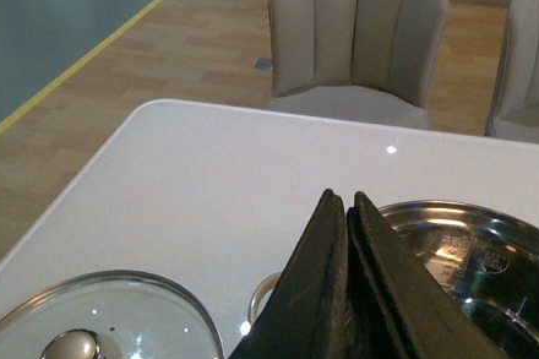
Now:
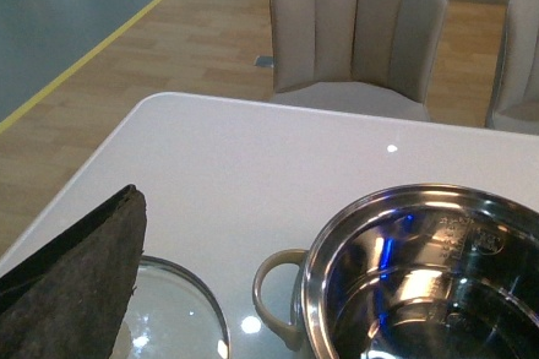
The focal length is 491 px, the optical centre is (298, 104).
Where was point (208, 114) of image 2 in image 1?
[205, 122]
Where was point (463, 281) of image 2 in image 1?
[468, 300]
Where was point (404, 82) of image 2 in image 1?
[405, 87]
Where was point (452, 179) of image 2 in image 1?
[454, 190]
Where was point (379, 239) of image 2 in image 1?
hidden
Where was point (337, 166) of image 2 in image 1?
[336, 175]
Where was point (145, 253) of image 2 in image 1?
[137, 268]
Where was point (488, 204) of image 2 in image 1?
[495, 222]
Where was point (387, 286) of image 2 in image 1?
hidden
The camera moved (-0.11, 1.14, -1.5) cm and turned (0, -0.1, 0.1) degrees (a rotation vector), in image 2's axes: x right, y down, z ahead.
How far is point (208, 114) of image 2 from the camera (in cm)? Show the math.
Same point in image 1: (205, 122)
Lens distortion: small
Without the rotation = (205, 122) rotated by (0, 0.1, -0.1) degrees = (206, 122)
Disparity in y = 122 − 114 = 8 px, too small to triangulate
Depth by eye ≈ 81.2 cm
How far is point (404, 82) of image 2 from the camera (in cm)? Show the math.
Same point in image 1: (405, 87)
Lens distortion: small
Without the rotation = (405, 87) rotated by (0, 0.1, -0.1) degrees = (406, 87)
Disparity in y = 87 − 82 = 5 px, too small to triangulate
Depth by eye ≈ 142.5 cm
